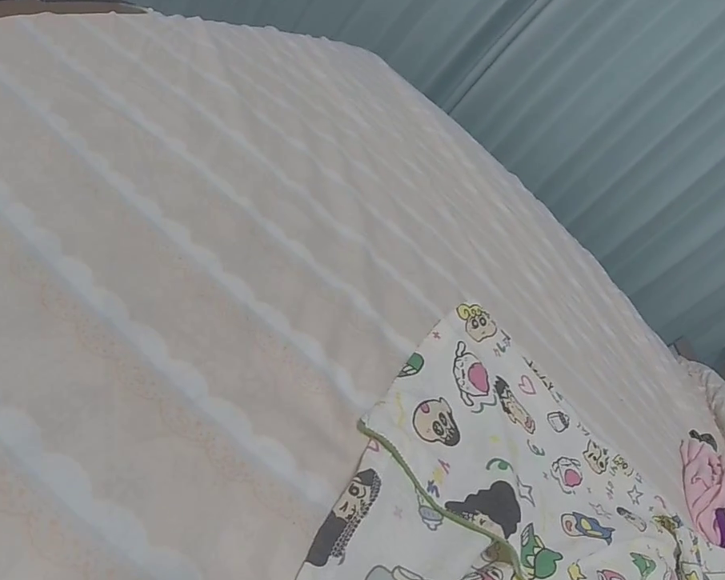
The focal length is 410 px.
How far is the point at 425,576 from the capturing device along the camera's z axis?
0.179 metres

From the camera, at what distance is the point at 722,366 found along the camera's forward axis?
142.4cm

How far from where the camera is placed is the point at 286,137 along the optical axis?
473 millimetres

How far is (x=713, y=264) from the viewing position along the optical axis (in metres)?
1.332

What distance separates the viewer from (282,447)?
20.3 centimetres

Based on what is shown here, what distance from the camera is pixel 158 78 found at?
0.418 metres

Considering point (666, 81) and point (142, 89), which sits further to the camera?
point (666, 81)

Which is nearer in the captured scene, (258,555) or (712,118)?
(258,555)

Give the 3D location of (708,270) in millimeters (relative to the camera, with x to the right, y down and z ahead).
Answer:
(1356, -159, 1352)

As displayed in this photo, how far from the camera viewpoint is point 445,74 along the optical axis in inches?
58.30

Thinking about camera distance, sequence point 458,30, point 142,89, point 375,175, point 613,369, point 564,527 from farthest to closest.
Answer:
1. point 458,30
2. point 613,369
3. point 375,175
4. point 142,89
5. point 564,527

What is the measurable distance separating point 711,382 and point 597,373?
1.010m

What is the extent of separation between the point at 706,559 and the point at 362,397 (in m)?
0.545

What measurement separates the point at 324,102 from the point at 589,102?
114.9cm

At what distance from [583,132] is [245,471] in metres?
1.600

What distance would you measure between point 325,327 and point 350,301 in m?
0.044

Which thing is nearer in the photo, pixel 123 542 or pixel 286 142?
pixel 123 542

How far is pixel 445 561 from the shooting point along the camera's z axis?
0.628 ft

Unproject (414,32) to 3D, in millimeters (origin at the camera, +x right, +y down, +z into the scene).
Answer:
(163, -950, 1457)

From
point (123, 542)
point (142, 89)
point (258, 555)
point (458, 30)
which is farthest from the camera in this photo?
point (458, 30)

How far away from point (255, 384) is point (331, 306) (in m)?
0.100

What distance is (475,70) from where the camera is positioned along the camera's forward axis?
143.5cm

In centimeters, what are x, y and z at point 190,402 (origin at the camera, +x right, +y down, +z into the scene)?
(-8.6, 5.2, 19.3)
